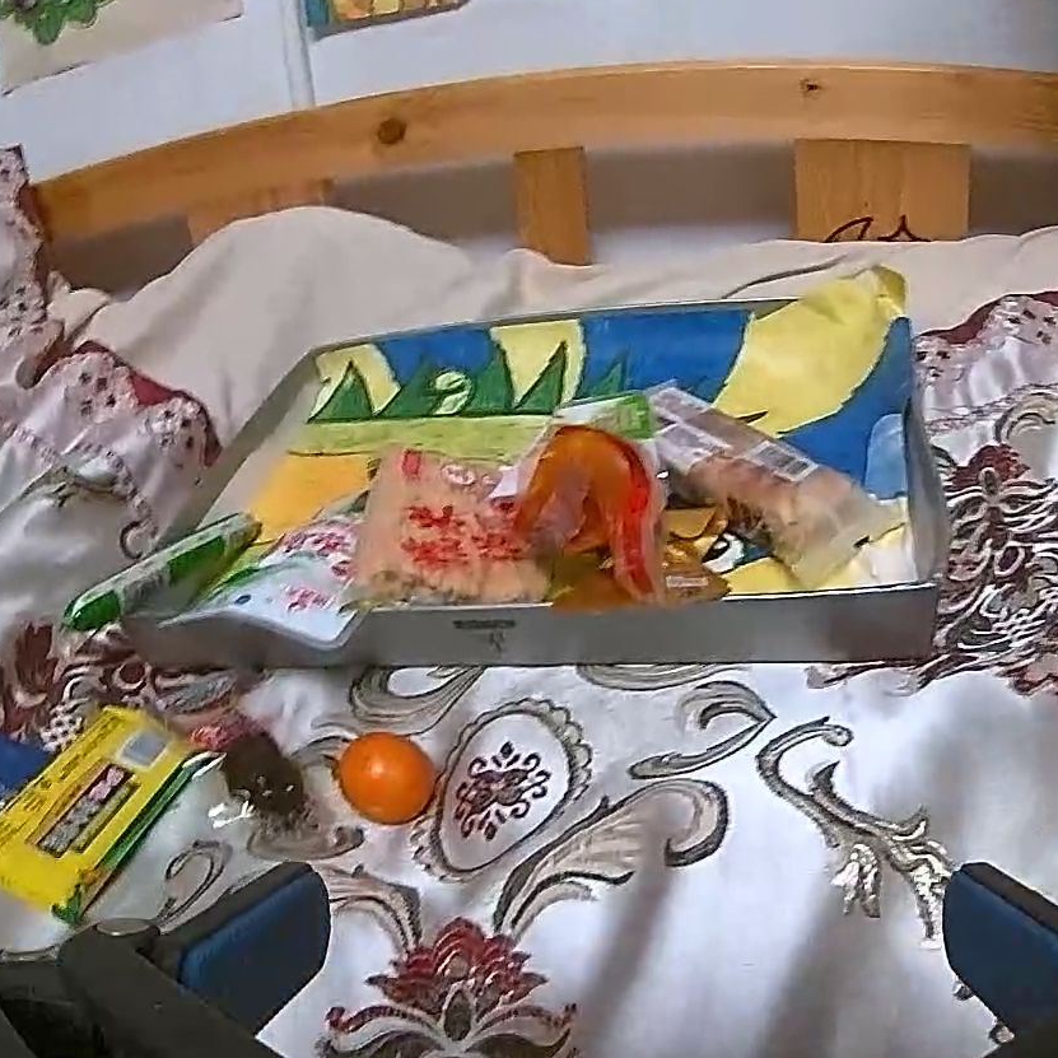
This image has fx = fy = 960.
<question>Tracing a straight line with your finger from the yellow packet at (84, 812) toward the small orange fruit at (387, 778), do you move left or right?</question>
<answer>right</answer>
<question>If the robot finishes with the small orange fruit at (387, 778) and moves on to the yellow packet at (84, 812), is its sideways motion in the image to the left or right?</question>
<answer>left</answer>
